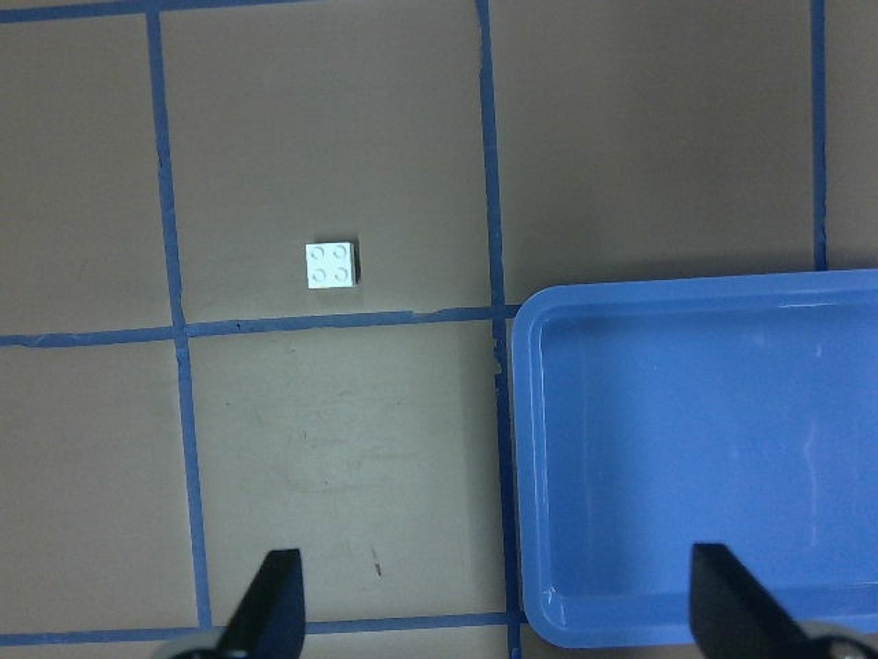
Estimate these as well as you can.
Question: For pointing straight at the block at <332, 264>, is the needed shift up or down in the camera frame?
Answer: up

Question: Would moving the gripper 20 centimetres in its pointing direction leave it still before the tray at <700, 455>? (Y/N)
Answer: Y

Question: How far should I advance the hand so its fingertips are level with the block at <332, 264>? Give it in cm. Digits only.
Answer: 32.4

